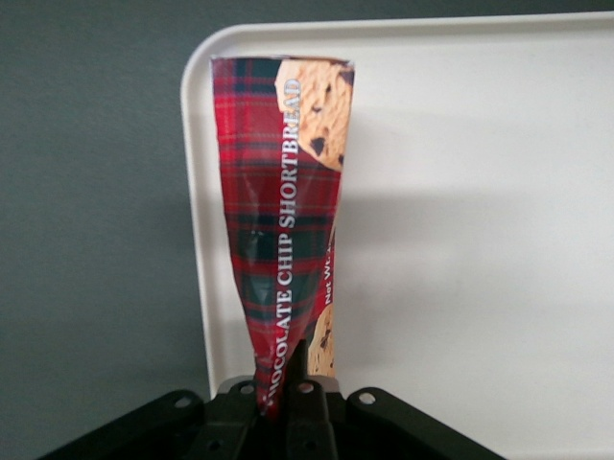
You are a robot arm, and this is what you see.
Prompt: So how far away from us is the tray at pixel column 479, row 241 in this picture, in m? Reply in plain English.
Response: It's about 0.217 meters away.

Prompt: I need to know: is the spot at column 427, row 27 nearer the camera than the box at pixel column 284, row 220 is? Write 1 for yes and 0 for no.
Response: 0

Prompt: For this image, determine the depth of the spot at column 534, row 174. Answer in m. Reply in plain English.
Response: It's roughly 0.210 meters from the lens.

Prompt: depth from camera for the spot at column 262, row 166
Answer in m. Reply in plain English.
Response: 0.101 meters.

